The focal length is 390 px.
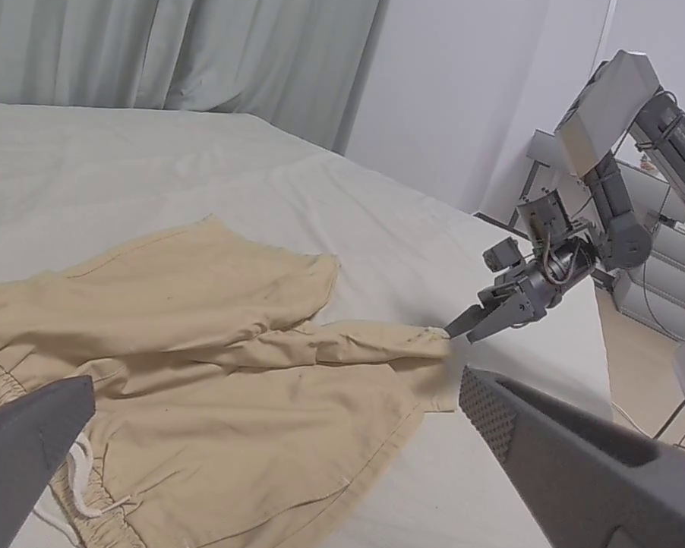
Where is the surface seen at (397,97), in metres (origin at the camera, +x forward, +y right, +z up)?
(2.080, 0.336, 0.975)

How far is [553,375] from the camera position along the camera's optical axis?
56.7cm

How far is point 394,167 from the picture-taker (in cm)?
223.3

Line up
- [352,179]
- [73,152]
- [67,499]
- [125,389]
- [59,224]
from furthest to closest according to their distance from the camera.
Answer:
[352,179] > [73,152] > [59,224] > [125,389] > [67,499]

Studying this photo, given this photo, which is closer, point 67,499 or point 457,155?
point 67,499

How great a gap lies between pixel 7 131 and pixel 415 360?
89.7 centimetres

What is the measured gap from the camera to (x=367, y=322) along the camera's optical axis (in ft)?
1.594

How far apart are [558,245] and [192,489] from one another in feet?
1.433

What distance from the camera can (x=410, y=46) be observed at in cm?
194.7

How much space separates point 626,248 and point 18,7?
1359 millimetres

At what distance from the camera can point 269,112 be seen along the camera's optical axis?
5.734 feet

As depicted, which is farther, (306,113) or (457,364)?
(306,113)

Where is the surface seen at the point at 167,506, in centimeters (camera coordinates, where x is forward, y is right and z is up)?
(23.3, -10.7, -16.0)

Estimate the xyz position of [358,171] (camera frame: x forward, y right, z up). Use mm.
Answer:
(1290, 57, 336)

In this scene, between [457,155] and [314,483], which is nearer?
[314,483]

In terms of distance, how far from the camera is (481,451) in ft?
1.294

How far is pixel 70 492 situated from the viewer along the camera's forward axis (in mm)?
206

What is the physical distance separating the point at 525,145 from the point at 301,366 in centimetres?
248.5

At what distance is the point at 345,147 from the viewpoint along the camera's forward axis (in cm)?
228.1

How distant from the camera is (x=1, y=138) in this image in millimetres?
573

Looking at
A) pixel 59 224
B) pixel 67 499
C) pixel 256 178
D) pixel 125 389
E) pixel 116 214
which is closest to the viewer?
pixel 67 499

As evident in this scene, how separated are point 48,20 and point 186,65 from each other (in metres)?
0.558

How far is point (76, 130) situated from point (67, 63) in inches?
12.74
